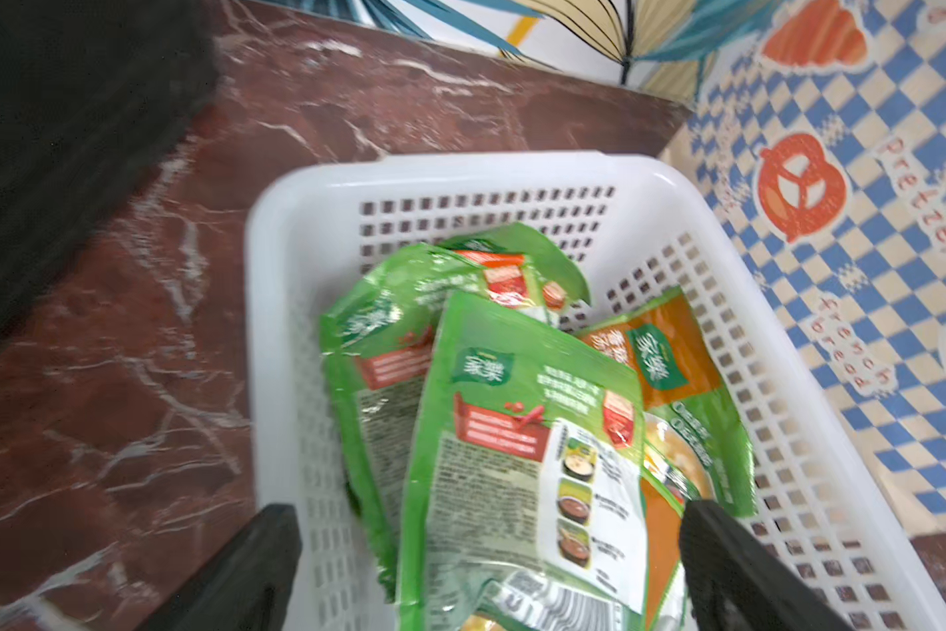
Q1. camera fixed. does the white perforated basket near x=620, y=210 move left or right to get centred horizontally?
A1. Left.

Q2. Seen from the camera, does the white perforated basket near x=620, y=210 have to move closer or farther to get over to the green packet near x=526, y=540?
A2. Closer.

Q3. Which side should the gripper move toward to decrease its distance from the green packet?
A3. Right.

